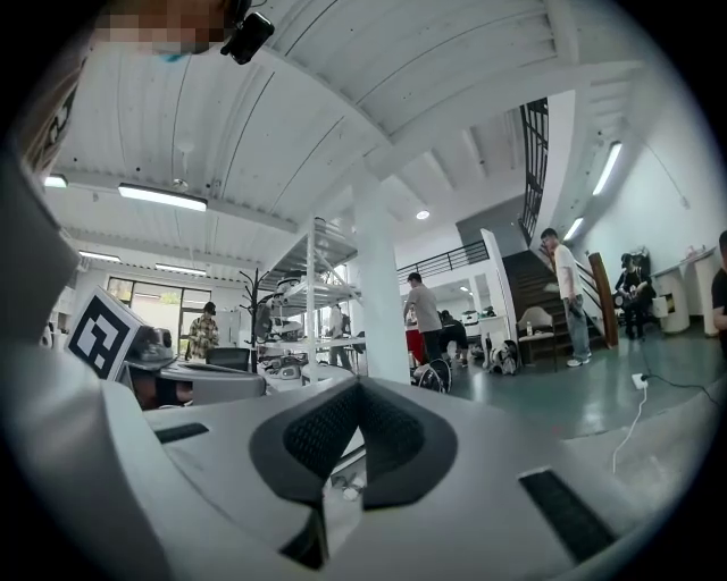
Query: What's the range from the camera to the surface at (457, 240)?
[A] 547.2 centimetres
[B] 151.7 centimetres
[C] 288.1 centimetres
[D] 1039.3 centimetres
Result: A
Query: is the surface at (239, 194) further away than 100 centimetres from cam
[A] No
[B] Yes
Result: B
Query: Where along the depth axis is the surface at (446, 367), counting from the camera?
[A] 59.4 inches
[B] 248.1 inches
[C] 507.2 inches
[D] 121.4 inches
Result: A
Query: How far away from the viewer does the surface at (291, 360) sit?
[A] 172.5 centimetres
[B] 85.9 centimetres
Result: A
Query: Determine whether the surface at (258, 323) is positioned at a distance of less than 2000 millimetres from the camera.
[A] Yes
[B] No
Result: A
